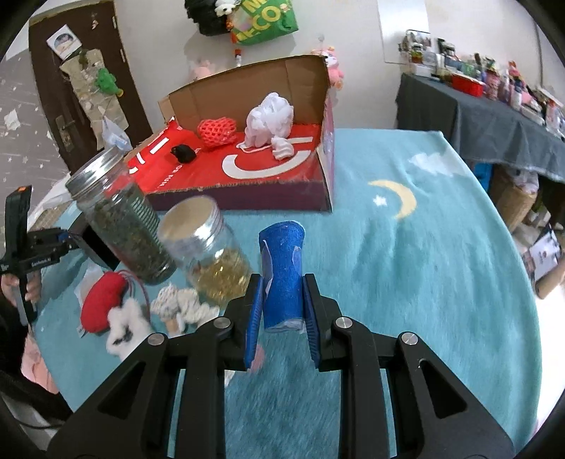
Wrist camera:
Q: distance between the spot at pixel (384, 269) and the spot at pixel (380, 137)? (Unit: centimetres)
26.2 cm.
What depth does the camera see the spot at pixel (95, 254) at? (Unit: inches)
7.3 in.
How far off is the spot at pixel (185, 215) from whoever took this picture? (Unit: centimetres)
11.7 cm.
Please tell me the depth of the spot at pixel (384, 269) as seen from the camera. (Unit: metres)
0.151 m.
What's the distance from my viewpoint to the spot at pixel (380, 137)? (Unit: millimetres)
318 mm.
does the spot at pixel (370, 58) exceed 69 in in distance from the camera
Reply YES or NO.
NO.
